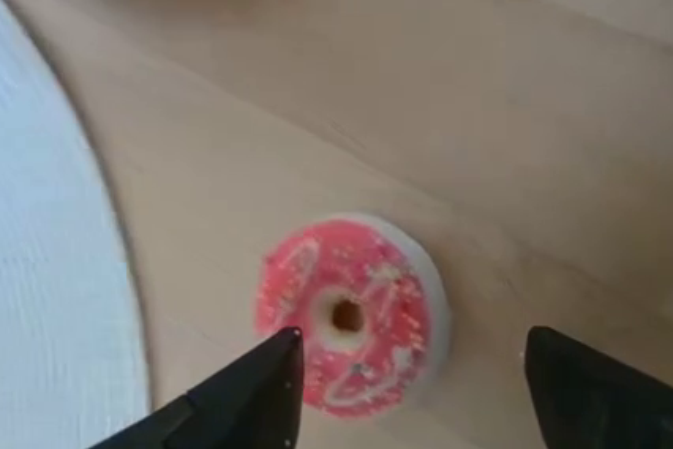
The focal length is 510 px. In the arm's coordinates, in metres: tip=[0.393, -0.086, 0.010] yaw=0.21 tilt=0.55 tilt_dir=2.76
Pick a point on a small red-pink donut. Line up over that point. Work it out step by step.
Small red-pink donut: at (345, 315)
Where the gripper would land: (431, 354)
Offset right in the picture ≈ -0.024 m
Offset up in the picture ≈ 0.006 m
Picture right, in the arm's axes = (cos(yaw), sin(yaw)) = (cos(0.21), sin(0.21)) = (0.978, 0.208)
Picture up, in the arm's axes = (-sin(yaw), cos(yaw)) = (-0.208, 0.978)
Move = offset right · picture right + offset up · picture up = -0.024 · (0.978, 0.208) + 0.006 · (-0.208, 0.978) = (-0.025, 0.001) m
New position = tip + move = (0.393, -0.086) + (-0.025, 0.001) = (0.368, -0.085) m
Distance to move = √((-0.025)² + 0.001²) = 0.025 m
Already lined up (within 0.02 m)? 0.025 ≥ 0.02, so no
